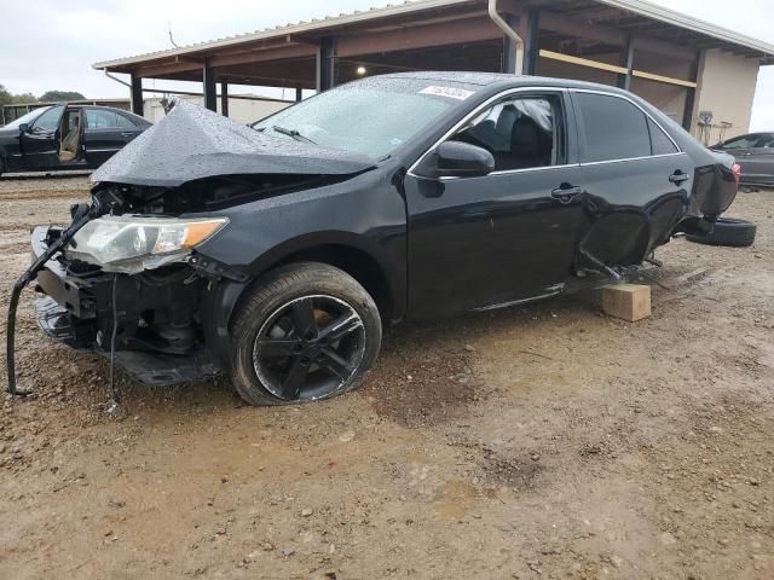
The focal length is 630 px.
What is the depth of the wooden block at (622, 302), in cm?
465.6
